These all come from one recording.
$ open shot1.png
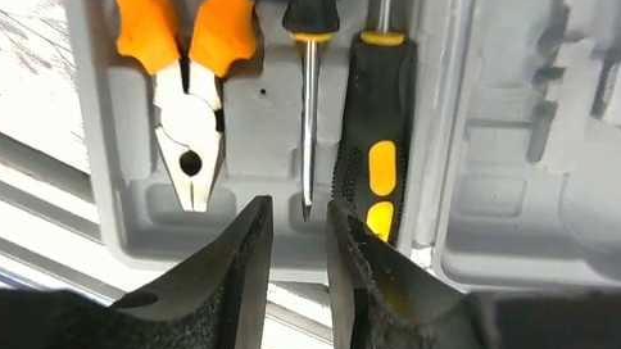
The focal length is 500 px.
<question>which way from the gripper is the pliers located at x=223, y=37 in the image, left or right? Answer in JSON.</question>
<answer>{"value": "left"}</answer>
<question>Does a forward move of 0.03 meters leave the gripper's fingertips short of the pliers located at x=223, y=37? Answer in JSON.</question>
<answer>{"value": true}</answer>
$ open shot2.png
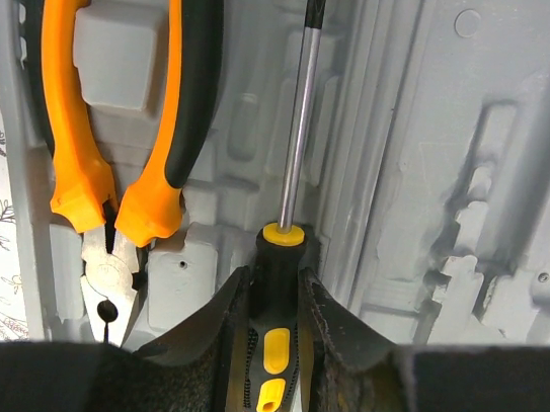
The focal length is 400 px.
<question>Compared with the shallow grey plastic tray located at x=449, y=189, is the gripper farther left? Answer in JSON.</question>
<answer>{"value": true}</answer>
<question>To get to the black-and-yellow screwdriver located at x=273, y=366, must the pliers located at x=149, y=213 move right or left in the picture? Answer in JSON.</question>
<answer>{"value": "right"}</answer>
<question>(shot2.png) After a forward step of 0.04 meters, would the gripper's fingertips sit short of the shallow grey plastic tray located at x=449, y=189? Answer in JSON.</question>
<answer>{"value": false}</answer>
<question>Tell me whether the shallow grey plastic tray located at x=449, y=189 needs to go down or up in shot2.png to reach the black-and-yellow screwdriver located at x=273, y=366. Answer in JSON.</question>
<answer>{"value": "down"}</answer>
